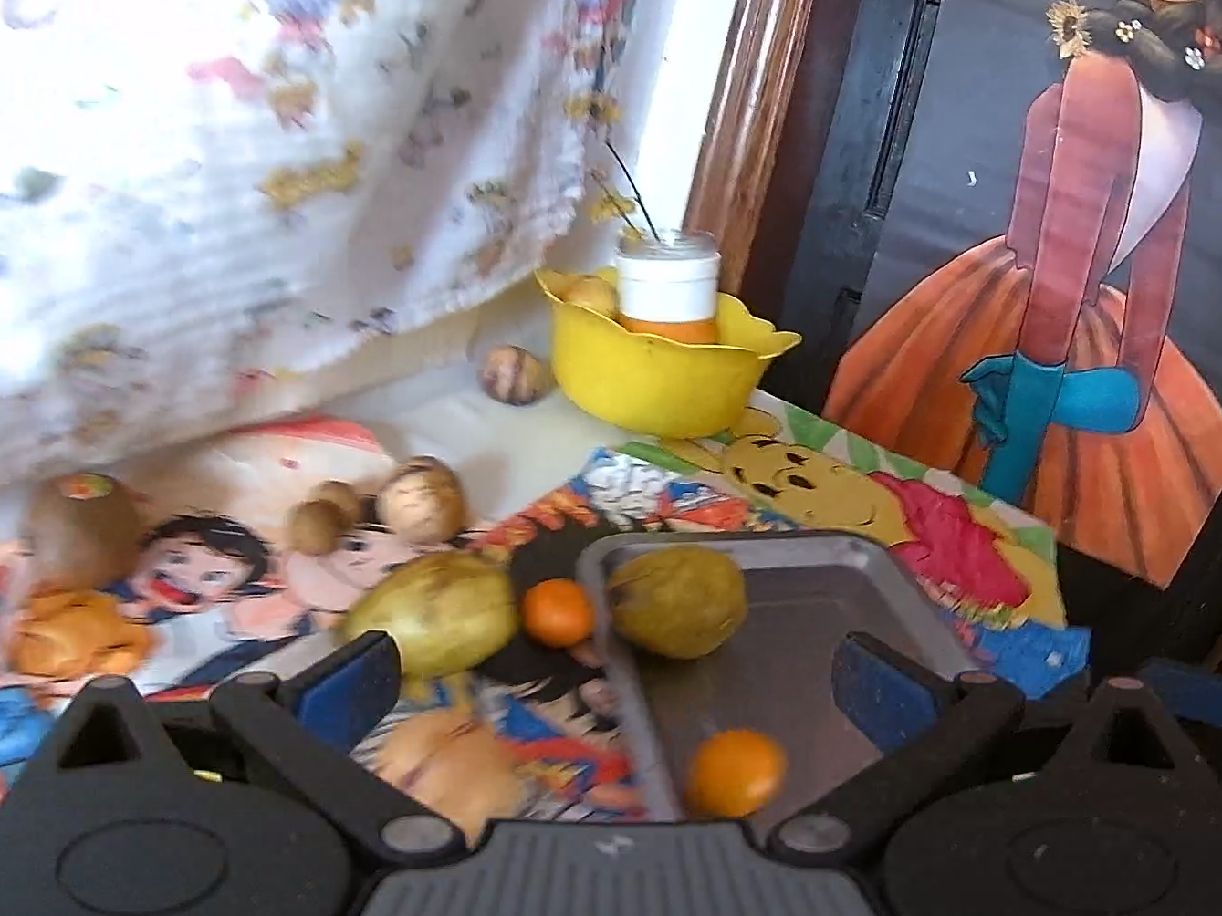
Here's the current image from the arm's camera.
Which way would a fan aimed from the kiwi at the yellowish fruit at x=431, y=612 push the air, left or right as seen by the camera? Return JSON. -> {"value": "right"}
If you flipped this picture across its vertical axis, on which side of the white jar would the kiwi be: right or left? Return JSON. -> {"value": "right"}
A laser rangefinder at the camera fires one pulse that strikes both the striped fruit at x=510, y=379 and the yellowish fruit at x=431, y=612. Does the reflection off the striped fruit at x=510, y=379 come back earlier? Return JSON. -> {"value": "no"}
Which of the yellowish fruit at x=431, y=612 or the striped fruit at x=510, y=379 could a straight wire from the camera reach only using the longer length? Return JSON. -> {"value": "the striped fruit"}
